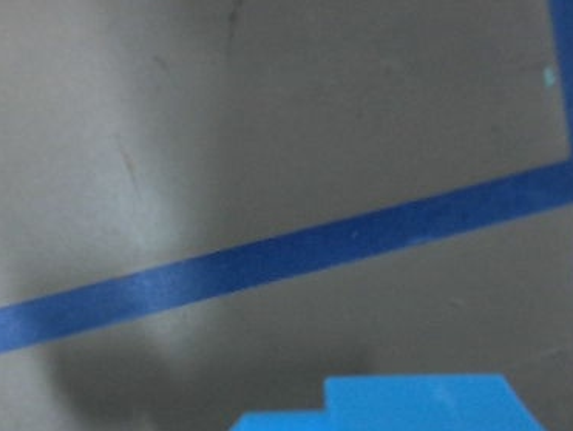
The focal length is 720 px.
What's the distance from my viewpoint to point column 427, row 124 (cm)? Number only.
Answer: 15.9
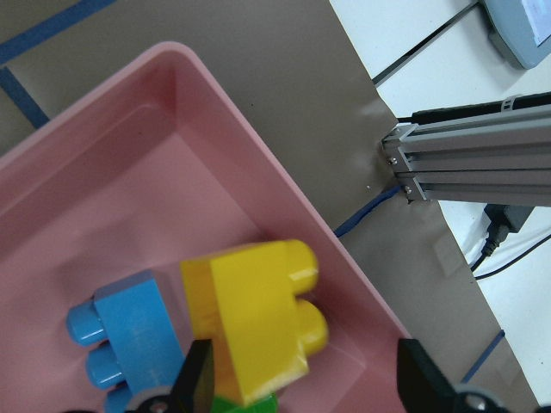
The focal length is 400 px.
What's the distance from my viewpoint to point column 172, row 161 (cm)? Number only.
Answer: 28.9
